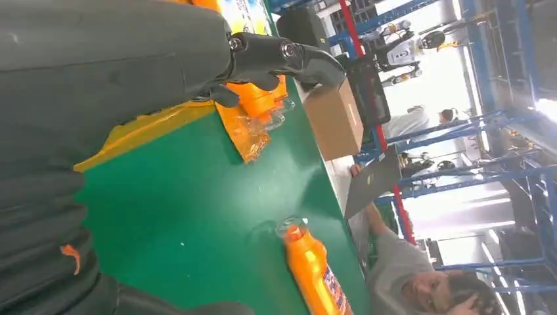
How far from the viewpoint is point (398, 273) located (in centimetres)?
102.9

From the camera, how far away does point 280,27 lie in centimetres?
82.4

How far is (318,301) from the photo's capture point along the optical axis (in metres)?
0.485

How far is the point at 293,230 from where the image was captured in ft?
1.620

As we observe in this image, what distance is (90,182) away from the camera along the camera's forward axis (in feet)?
0.776

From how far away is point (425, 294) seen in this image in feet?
2.885

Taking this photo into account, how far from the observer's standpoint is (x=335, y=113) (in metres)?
0.832

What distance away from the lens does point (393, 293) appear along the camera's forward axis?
97.5 cm
